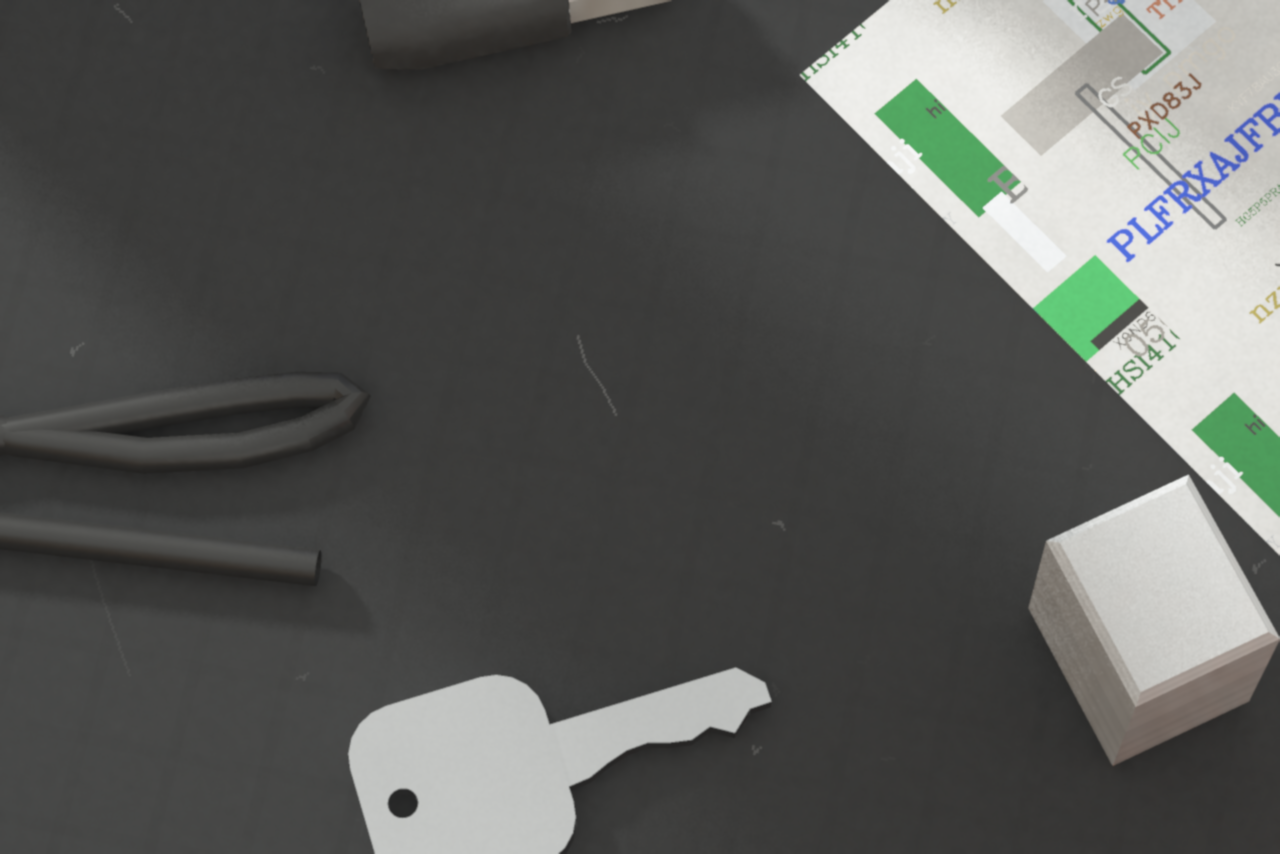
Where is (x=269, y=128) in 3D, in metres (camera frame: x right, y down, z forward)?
(-0.052, -0.042, 0.518)

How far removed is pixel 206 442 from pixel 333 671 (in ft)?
0.117

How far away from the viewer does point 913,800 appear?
483 mm

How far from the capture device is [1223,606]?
459mm

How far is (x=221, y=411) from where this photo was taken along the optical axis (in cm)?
50.0

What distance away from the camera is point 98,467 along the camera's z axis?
499 millimetres

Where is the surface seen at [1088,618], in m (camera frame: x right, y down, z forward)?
(0.056, 0.024, 0.460)

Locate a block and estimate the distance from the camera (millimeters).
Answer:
(1151,619), 458 millimeters

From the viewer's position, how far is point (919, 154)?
51.4 cm

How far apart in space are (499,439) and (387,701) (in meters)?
0.039

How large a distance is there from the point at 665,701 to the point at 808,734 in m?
0.019

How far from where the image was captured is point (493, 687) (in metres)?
0.486

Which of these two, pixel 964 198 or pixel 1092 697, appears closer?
pixel 1092 697

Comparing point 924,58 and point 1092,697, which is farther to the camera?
point 924,58

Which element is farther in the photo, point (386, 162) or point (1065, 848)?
point (386, 162)

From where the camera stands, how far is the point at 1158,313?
505 mm

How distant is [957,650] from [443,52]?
0.110 m

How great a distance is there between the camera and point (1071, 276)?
19.97 inches
